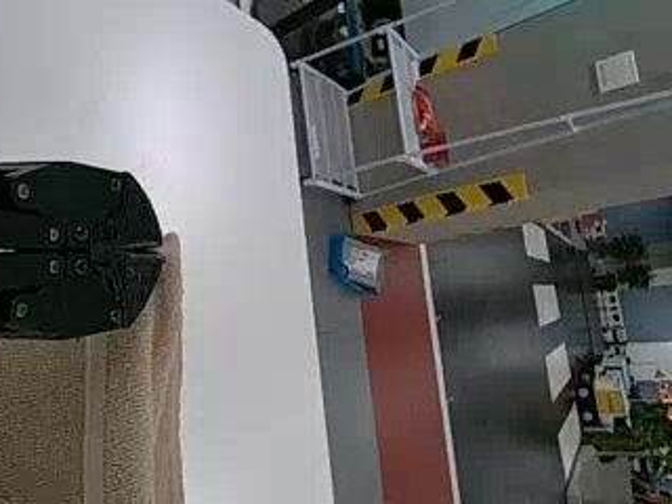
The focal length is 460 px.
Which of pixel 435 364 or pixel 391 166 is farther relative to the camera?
pixel 435 364

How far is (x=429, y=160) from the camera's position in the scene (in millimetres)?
1837

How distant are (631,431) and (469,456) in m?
5.696

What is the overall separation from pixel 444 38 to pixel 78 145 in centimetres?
204.4

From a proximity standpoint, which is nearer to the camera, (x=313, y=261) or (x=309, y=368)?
(x=309, y=368)

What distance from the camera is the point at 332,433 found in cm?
181.3

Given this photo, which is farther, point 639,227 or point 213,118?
point 639,227

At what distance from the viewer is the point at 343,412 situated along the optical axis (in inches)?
74.73

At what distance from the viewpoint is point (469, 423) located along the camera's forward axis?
317.7 cm

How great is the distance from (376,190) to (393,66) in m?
0.556

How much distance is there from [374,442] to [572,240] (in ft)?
33.151

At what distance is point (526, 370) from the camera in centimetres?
482.8

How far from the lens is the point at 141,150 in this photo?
32.8 cm

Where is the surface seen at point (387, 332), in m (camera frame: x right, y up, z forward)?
(0.262, -0.417, 2.369)

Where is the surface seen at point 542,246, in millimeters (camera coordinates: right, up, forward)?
(3230, 84, 7274)

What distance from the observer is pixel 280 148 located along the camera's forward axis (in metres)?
0.469

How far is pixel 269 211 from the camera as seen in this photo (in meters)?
0.439

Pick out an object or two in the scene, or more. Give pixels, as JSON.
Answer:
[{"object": "towel", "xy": [137, 410]}]
